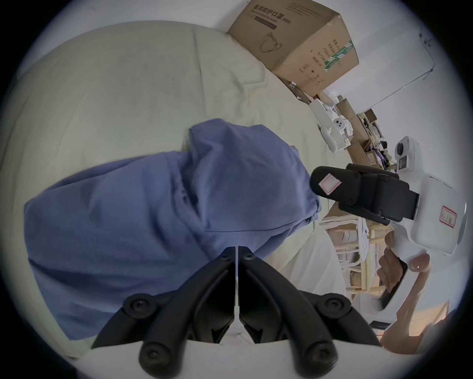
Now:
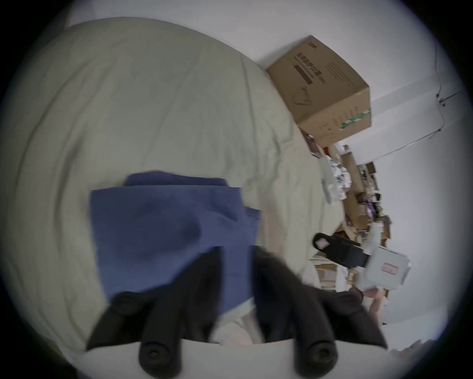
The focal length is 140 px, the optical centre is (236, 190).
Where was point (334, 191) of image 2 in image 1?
[335, 136]
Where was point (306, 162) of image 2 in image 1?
[290, 105]
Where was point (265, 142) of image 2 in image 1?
[219, 84]
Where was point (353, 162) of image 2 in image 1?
[351, 110]
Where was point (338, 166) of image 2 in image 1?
[334, 109]
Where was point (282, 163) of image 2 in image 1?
[249, 103]
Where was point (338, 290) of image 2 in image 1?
[362, 253]
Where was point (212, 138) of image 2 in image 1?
[133, 94]
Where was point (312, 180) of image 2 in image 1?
[303, 123]
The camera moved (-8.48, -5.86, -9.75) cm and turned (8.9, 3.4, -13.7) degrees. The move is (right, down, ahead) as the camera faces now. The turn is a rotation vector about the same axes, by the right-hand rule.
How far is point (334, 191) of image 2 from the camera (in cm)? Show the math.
Match in image 1: (335, 136)
Lens distortion: too large to triangulate
Depth by eye ≈ 65.8 cm
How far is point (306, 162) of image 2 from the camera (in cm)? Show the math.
Match in image 1: (290, 105)
Lens distortion: too large to triangulate
Depth by eye ≈ 56.3 cm
